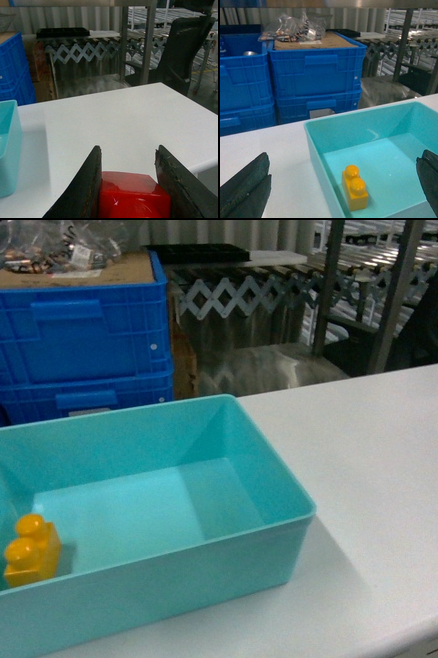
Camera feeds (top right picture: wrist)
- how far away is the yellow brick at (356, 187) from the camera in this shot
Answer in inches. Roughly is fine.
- 12 inches
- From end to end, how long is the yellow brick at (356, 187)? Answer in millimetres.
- 76 millimetres
